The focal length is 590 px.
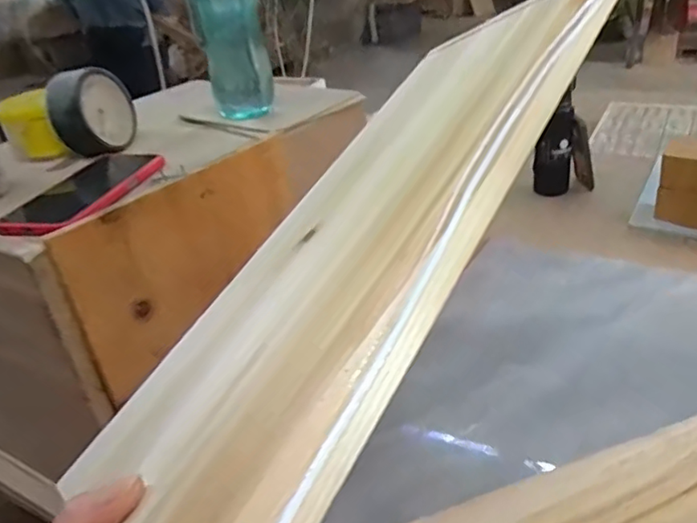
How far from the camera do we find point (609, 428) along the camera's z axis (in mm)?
714

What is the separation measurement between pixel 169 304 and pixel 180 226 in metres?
0.08

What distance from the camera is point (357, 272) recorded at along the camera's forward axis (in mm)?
367

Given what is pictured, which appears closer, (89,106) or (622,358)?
(89,106)

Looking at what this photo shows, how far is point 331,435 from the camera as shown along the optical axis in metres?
0.23

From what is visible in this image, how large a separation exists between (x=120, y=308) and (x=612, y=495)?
51.5 centimetres

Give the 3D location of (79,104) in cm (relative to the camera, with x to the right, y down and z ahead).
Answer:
(-28.8, -17.1, 67.6)

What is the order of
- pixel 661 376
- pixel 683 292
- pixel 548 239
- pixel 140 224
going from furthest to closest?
pixel 548 239, pixel 683 292, pixel 661 376, pixel 140 224

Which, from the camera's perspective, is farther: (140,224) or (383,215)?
(140,224)

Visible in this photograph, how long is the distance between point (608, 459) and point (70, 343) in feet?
1.80

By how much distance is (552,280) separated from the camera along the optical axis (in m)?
0.98

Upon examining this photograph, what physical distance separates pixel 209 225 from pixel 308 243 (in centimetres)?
25.7

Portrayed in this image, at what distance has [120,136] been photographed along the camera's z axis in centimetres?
74.3

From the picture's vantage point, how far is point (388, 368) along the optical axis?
23.8 centimetres

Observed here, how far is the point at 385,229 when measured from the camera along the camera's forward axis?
14.75 inches

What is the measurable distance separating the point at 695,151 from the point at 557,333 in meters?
0.47

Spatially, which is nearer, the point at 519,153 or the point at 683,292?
the point at 519,153

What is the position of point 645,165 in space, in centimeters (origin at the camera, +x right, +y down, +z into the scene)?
(69.6, -22.7, 129.4)

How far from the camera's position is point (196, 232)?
60.2cm

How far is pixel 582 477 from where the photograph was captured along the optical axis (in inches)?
23.59

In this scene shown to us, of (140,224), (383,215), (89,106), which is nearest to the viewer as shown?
(383,215)

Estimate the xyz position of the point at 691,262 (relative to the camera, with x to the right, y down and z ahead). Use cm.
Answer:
(60.1, 0.1, 96.0)

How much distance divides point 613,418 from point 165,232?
0.58m
